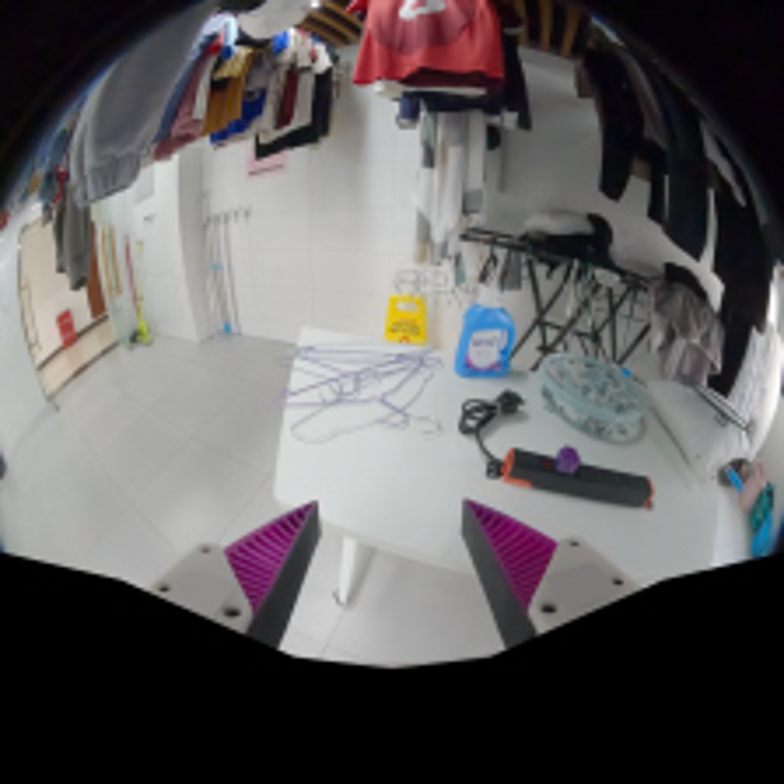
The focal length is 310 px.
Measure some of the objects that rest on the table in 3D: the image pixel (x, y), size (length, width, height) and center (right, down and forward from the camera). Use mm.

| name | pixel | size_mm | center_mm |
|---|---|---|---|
| black power strip | [519, 467] | [435, 191, 44] | [301, 137, 485] |

